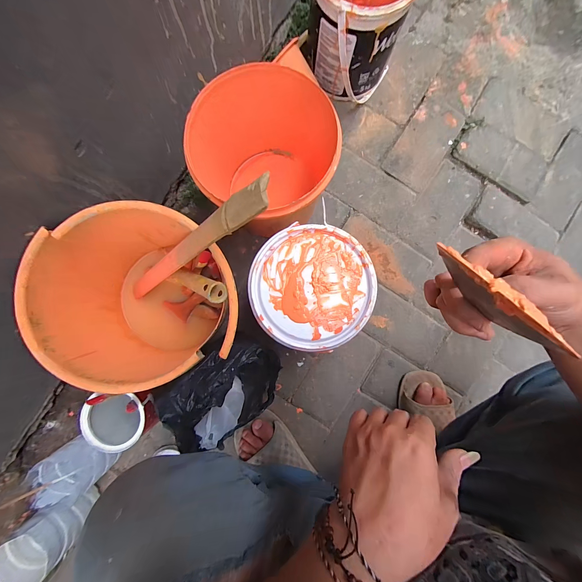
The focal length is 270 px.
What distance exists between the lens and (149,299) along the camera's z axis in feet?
1.608

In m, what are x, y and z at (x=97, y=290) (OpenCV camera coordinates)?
(-0.304, -0.002, 0.422)

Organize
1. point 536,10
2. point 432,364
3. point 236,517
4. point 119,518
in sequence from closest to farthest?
point 119,518, point 236,517, point 432,364, point 536,10

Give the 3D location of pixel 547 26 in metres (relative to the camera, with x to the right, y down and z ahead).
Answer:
(0.667, -0.686, 0.682)

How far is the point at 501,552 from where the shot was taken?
199 mm

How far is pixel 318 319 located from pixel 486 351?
450 millimetres

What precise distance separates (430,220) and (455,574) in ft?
1.812

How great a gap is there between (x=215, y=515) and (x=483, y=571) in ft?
0.699

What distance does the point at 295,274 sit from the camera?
1.224 feet

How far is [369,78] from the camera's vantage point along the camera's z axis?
539 mm

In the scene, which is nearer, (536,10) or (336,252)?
(336,252)

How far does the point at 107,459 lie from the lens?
1.620 feet

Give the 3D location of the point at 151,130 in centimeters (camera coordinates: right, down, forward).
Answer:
(-20.9, -24.2, 40.1)

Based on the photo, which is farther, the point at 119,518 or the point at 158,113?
the point at 158,113

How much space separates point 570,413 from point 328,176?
1.285ft

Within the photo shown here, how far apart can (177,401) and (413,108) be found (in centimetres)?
74.0

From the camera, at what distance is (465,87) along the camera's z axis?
59.0 cm

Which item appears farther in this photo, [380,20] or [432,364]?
[432,364]

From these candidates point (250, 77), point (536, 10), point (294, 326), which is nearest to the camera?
point (294, 326)

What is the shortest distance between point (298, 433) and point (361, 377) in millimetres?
177

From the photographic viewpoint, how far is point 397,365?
559mm

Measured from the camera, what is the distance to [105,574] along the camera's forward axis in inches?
7.80

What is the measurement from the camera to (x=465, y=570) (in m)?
0.200
